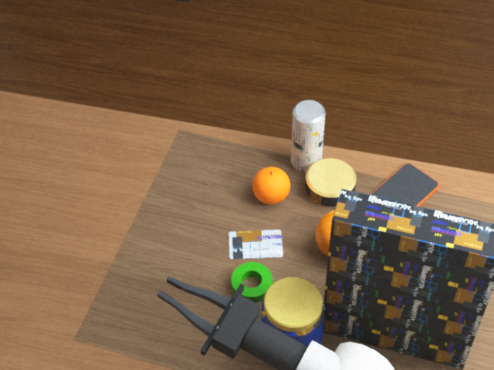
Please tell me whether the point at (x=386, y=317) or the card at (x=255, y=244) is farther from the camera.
The card at (x=255, y=244).
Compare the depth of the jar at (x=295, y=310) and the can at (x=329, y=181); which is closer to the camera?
The jar.
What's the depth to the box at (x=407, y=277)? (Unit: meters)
Approximately 1.17 meters.
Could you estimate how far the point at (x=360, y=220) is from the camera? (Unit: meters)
Approximately 1.13 meters.
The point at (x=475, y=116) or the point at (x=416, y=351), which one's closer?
The point at (x=416, y=351).
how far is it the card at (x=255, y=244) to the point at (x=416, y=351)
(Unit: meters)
Approximately 0.31 meters.
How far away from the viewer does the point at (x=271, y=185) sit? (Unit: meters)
Approximately 1.46 meters.
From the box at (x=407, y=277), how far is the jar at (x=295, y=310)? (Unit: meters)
Approximately 0.16 meters.
